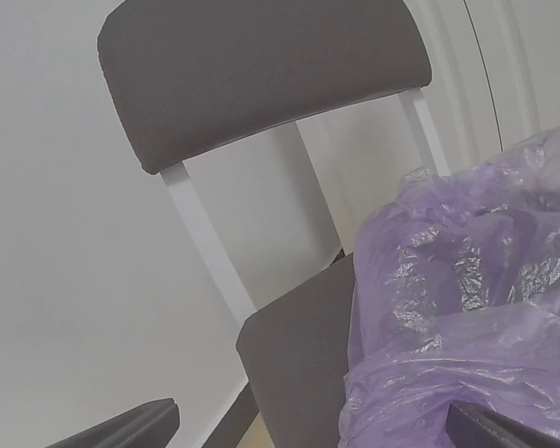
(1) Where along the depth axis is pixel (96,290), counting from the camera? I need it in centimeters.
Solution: 47.3
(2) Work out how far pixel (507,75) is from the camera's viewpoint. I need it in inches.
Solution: 15.7
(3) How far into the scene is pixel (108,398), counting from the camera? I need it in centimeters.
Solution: 43.7
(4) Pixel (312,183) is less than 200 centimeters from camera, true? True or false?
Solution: true
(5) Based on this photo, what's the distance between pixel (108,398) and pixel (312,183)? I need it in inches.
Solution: 33.8
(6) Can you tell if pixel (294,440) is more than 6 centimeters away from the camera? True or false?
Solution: true
